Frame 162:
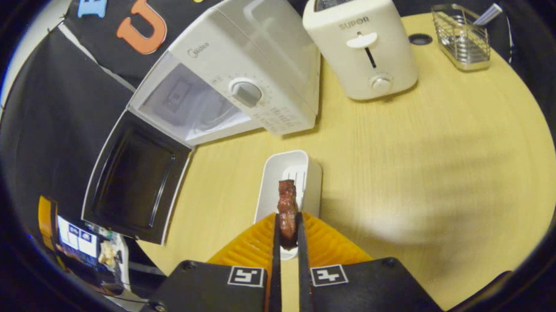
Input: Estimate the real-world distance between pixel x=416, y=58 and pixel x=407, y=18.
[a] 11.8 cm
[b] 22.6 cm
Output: b
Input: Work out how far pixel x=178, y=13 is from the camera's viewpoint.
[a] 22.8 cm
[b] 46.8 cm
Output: b
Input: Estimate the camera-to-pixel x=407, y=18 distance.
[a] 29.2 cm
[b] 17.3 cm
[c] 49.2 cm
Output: a
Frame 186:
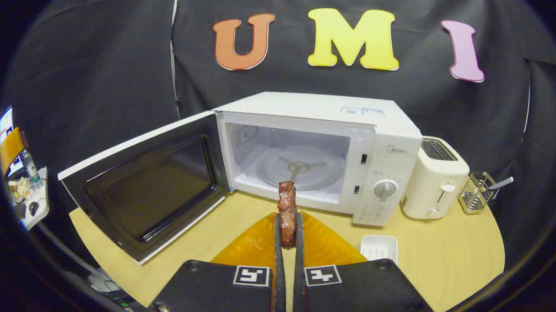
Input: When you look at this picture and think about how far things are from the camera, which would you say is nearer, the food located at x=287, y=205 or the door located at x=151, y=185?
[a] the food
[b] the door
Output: a
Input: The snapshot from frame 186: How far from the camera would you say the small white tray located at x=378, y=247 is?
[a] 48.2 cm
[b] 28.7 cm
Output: b
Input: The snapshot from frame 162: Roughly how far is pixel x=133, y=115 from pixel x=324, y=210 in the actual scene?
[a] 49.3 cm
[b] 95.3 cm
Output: a
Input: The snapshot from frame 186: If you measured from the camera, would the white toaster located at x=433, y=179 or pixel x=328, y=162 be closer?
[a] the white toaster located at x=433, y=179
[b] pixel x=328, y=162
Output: a
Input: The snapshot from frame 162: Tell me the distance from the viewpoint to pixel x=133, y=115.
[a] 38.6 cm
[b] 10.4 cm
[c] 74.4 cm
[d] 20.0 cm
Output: a
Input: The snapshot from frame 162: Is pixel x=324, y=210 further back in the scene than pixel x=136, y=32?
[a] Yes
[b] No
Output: b
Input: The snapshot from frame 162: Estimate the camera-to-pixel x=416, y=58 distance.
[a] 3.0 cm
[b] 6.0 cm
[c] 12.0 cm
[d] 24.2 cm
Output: d
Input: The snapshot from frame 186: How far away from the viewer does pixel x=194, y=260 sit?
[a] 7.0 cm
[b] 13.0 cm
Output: a
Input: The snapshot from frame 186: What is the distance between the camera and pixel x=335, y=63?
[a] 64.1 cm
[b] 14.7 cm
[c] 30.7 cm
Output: a
